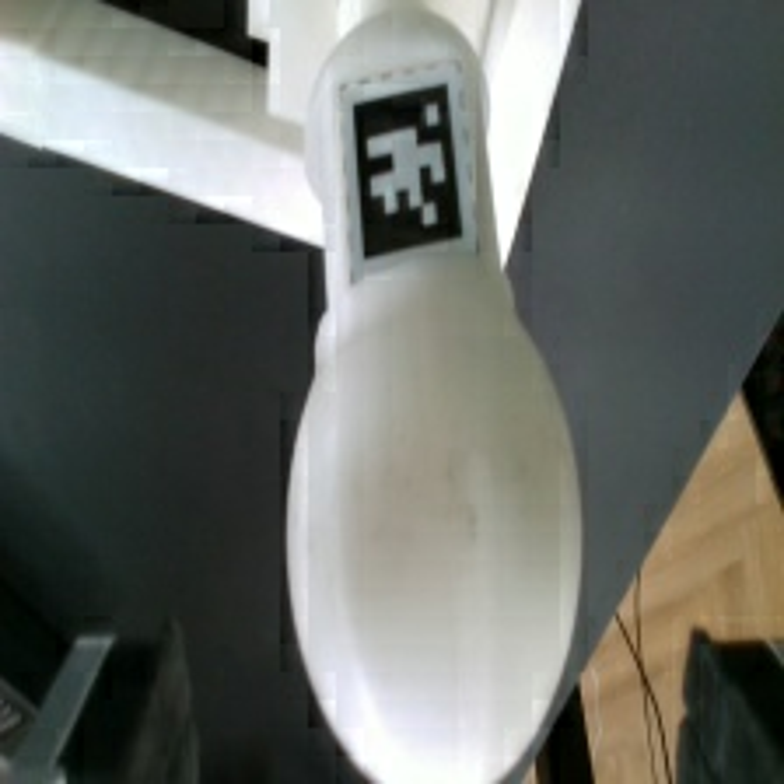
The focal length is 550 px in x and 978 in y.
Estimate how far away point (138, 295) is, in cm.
25.9
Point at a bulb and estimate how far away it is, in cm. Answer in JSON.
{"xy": [435, 544], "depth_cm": 9.0}
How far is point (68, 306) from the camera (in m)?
0.261
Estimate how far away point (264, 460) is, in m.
0.304
